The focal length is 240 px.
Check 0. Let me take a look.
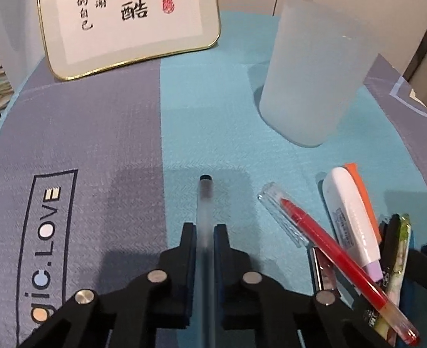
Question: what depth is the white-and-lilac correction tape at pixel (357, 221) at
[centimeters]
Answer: 12.0 centimeters

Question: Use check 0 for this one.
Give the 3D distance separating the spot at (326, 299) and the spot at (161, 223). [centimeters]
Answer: 9.9 centimeters

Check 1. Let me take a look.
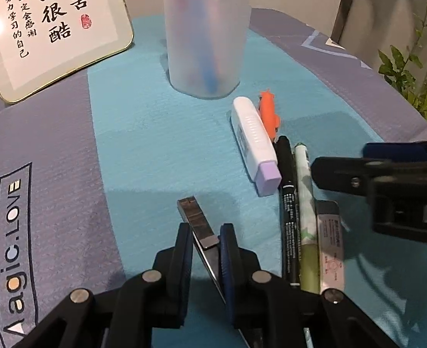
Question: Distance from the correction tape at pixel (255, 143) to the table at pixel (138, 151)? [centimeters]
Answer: 8.5 centimeters

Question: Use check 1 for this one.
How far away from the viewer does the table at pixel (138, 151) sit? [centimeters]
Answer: 16.9 centimeters

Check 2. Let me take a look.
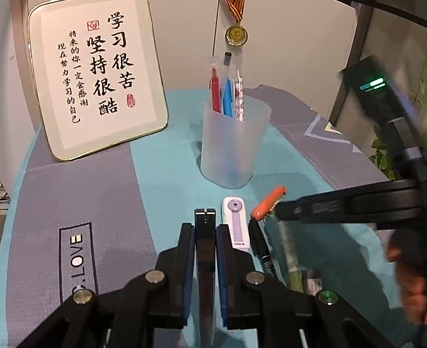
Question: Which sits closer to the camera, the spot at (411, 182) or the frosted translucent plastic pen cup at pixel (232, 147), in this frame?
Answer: The spot at (411, 182)

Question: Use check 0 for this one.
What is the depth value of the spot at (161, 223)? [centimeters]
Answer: 13.5 centimeters

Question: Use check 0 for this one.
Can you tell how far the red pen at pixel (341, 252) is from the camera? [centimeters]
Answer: 11.4 centimeters

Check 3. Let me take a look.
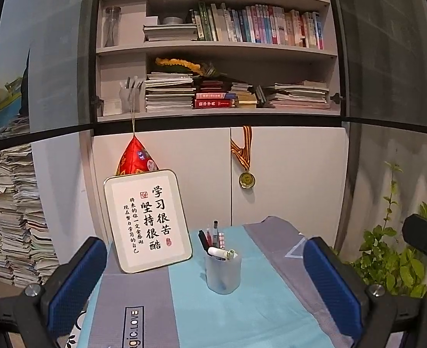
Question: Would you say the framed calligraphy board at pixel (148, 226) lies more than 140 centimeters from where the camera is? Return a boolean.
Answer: False

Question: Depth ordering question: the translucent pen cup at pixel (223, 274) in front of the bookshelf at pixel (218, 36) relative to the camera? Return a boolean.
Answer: True

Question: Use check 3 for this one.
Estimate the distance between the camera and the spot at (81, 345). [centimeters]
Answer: 28.8 centimeters

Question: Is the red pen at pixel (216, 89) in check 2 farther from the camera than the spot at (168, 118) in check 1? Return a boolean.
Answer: True

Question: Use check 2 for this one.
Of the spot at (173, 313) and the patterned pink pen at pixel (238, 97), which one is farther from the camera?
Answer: The patterned pink pen at pixel (238, 97)

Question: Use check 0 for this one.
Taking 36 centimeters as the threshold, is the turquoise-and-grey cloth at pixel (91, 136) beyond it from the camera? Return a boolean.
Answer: False

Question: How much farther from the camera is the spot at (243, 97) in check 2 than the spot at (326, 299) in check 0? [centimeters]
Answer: 21.4 centimeters

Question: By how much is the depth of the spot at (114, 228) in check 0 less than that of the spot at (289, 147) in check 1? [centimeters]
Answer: 3.9 centimeters

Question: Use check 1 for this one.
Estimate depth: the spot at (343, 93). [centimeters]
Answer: 23.6 centimeters

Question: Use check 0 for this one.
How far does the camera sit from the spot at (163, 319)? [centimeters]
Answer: 6.7 centimeters

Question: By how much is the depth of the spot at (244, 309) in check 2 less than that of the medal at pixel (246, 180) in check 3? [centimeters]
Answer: 81.7 centimeters

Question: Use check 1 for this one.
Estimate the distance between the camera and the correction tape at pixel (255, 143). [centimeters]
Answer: 14.8 centimeters

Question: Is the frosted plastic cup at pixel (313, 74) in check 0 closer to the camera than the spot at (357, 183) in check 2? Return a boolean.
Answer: True

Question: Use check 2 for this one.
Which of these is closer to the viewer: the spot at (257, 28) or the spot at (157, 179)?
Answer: The spot at (157, 179)

